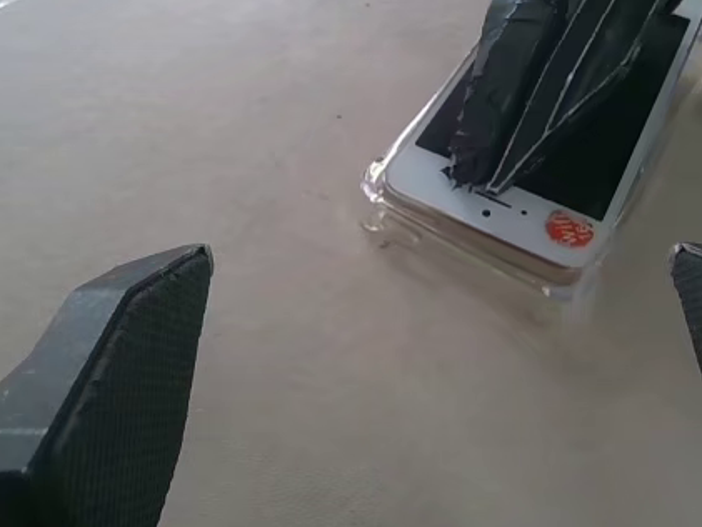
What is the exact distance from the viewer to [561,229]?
0.149 m

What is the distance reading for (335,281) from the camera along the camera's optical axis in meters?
0.150

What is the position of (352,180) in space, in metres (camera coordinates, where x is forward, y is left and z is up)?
(0.170, -0.001, 0.022)

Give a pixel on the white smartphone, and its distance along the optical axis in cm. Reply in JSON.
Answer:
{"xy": [524, 202], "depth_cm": 15.3}

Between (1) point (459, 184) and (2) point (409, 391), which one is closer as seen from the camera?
(2) point (409, 391)

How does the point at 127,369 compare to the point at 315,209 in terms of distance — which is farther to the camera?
the point at 315,209

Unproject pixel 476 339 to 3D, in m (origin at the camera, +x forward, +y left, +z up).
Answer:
(0.137, -0.026, -0.016)

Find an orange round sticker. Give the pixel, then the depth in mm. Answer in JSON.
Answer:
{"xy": [569, 229], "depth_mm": 149}

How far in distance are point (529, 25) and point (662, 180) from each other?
0.057 m

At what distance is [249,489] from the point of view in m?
0.119

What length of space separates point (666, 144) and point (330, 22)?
0.112 m

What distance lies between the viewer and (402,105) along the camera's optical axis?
0.190 meters

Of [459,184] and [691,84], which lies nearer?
[459,184]

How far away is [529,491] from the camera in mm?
116

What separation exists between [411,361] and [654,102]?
100 millimetres

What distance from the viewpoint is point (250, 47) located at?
0.206m

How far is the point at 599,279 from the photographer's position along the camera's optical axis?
5.74 inches

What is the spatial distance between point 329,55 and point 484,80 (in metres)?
0.073

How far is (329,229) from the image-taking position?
160mm
